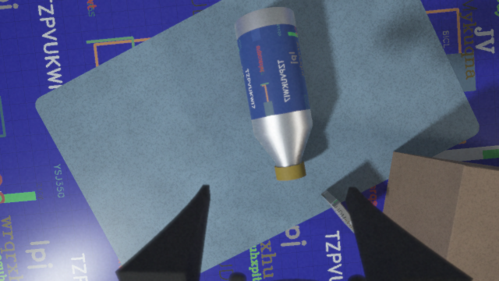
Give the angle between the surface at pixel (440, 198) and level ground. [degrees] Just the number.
90
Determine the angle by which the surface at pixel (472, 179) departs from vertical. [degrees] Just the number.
90
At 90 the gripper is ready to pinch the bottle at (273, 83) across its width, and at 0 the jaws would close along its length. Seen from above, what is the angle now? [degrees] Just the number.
79
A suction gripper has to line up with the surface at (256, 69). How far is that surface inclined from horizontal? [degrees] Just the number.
34
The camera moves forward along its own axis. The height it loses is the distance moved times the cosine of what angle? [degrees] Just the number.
3
